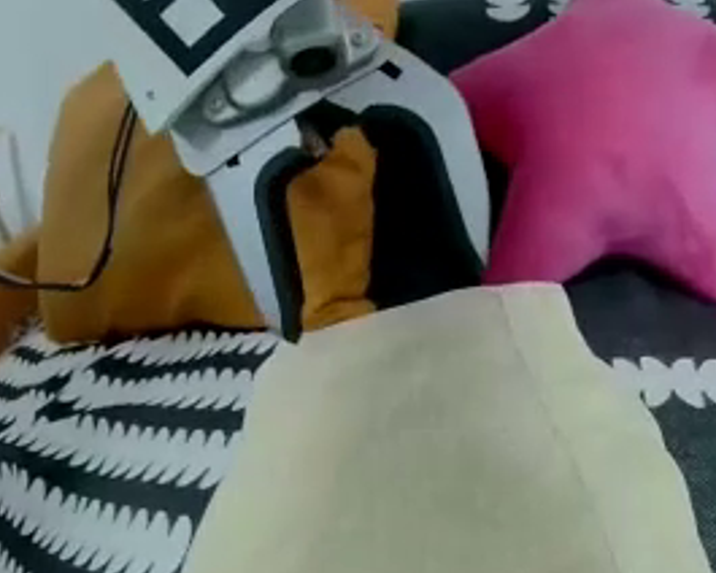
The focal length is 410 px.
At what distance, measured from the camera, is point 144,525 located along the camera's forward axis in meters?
0.226

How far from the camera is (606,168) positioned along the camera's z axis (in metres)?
0.288

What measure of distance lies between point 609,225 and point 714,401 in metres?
0.172

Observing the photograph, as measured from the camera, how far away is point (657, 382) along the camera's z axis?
20.6 cm

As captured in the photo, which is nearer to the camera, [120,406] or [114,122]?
[120,406]

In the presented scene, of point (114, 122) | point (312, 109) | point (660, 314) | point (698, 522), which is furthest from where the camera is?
point (114, 122)

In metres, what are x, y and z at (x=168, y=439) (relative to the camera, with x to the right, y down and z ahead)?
(-0.147, 0.107, 0.291)

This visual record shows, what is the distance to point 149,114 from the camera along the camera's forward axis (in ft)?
0.557

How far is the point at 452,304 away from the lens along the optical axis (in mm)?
306

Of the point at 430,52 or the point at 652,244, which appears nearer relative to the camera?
the point at 652,244

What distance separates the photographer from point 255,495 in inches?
8.60

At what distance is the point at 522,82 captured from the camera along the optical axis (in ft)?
1.116

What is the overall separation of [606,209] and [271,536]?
13.13 inches

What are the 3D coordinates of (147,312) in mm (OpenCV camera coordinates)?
(-222, 19, 429)

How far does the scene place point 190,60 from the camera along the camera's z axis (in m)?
0.164

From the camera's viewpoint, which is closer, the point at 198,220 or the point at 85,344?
the point at 198,220

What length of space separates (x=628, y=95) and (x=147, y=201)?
0.431 m

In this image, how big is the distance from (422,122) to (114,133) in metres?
0.393

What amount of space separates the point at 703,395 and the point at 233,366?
0.358 meters

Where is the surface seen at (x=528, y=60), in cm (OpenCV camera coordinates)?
(13.9, -20.8, 34.1)

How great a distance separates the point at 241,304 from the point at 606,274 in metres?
0.335

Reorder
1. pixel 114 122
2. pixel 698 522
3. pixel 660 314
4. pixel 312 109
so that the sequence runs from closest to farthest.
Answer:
pixel 698 522
pixel 312 109
pixel 660 314
pixel 114 122

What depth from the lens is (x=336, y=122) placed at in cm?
20.7
